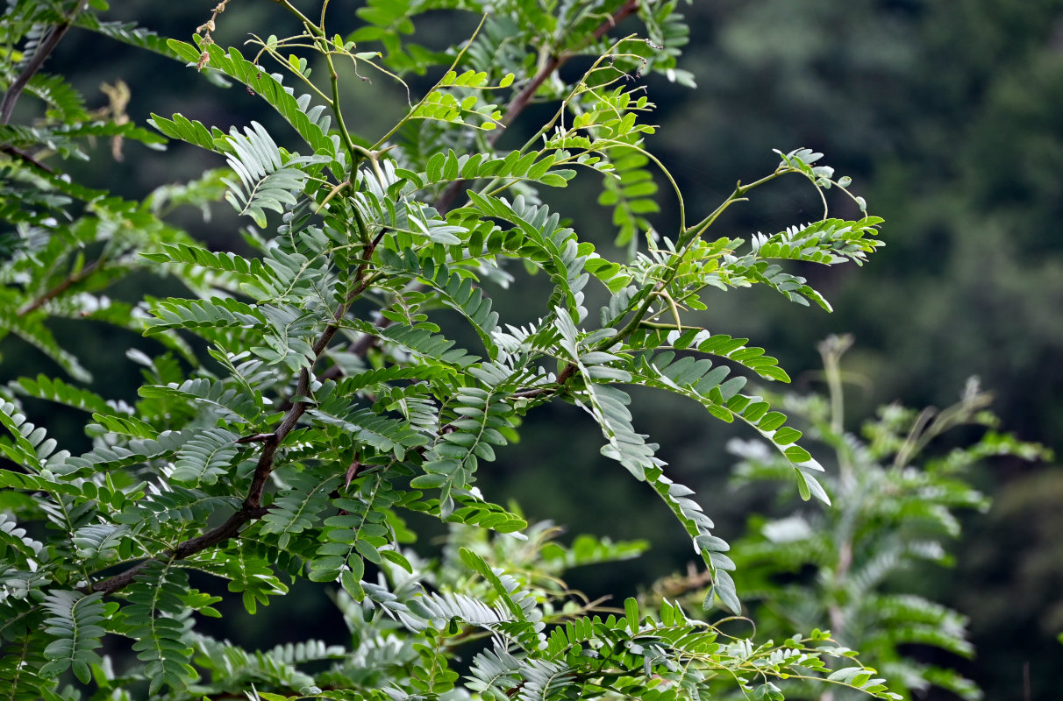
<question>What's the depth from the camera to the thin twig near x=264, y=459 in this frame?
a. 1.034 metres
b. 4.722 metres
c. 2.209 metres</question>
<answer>a</answer>
